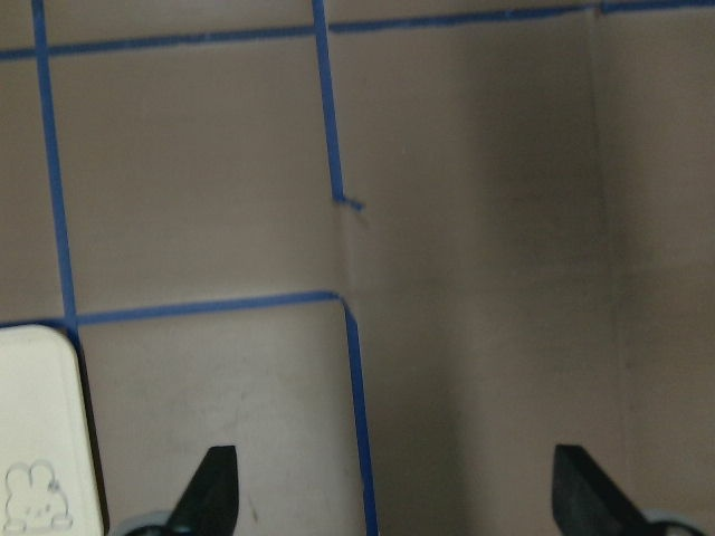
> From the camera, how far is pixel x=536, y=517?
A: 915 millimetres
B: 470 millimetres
B
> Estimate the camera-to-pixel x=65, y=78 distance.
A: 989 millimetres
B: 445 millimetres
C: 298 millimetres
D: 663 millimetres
B
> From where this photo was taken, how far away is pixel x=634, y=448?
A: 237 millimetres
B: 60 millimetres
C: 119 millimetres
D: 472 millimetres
D
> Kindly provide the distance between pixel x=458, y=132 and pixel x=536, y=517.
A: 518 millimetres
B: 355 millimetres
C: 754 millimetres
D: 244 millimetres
B
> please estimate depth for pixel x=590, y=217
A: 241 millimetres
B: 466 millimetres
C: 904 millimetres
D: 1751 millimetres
B
